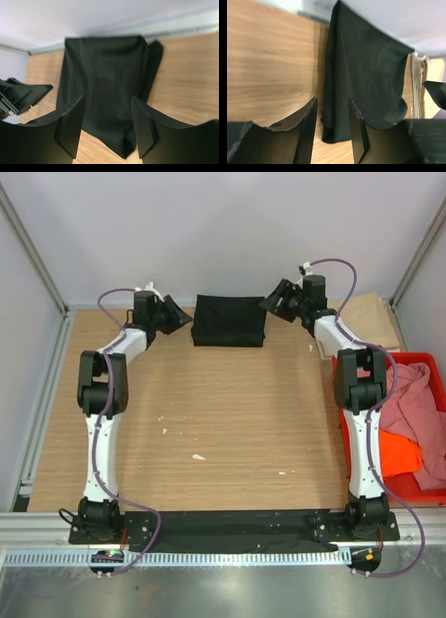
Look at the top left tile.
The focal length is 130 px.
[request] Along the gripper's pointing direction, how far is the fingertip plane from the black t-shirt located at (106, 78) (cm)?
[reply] Around 8.3 centimeters.
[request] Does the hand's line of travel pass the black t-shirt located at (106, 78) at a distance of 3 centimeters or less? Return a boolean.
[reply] False
